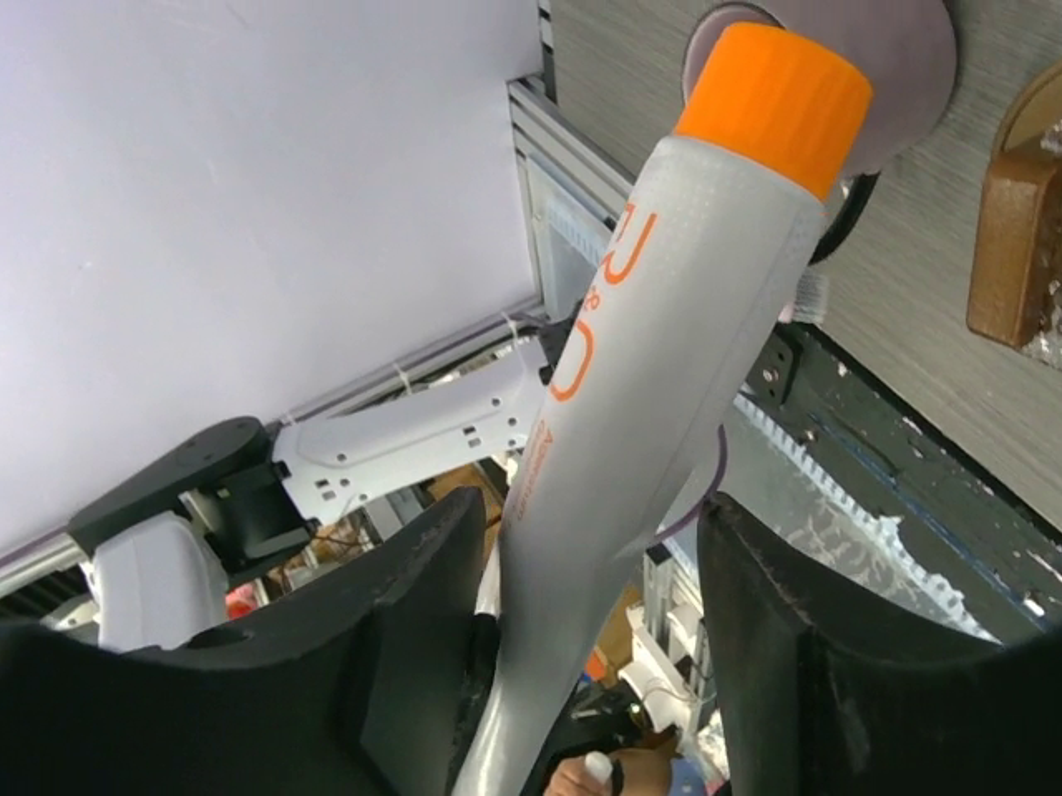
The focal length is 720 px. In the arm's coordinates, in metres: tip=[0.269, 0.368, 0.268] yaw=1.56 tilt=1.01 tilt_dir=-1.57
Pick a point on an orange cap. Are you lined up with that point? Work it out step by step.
Orange cap: at (779, 100)
Going straight down, the gripper lands at: (1042, 249)
Offset right in the picture ~ -0.003 m
Offset up in the picture ~ 0.074 m
Picture right, in the arm's axes = (cos(yaw), sin(yaw)) = (cos(1.56), sin(1.56)) = (0.011, 1.000)
Picture up, in the arm's axes = (-sin(yaw), cos(yaw)) = (-1.000, 0.011)
Move = offset right * picture right + offset up * picture up = -0.003 * (0.011, 1.000) + 0.074 * (-1.000, 0.011) = (-0.074, -0.002) m
Goal = tip + move = (0.269, 0.368) + (-0.074, -0.002) = (0.195, 0.366) m
Distance to move = sqrt((-0.074)**2 + (-0.002)**2) = 0.074 m
Lined up (within 0.02 m)? 0.074 >= 0.02, so no
